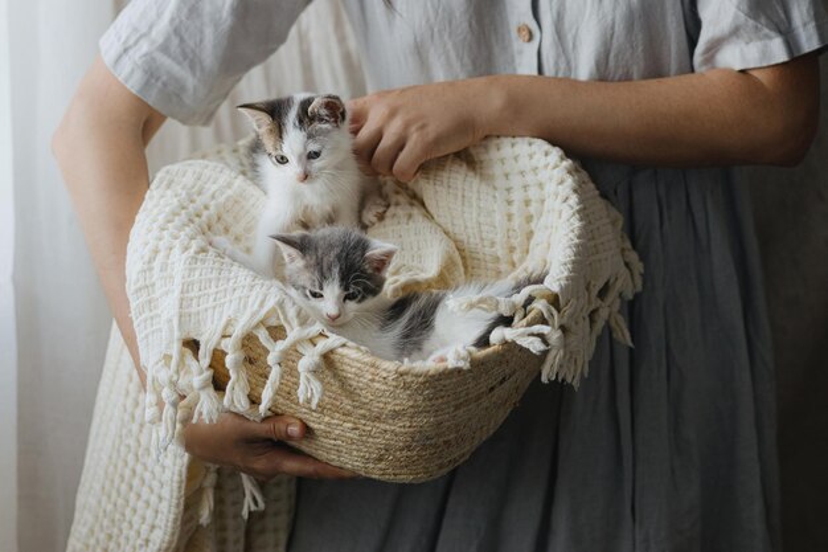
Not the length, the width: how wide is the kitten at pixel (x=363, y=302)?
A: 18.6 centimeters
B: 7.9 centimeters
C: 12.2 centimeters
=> B
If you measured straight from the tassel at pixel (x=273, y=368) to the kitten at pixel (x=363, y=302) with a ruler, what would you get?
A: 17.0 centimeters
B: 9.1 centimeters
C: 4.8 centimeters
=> A
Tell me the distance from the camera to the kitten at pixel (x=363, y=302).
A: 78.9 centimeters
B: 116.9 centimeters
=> B
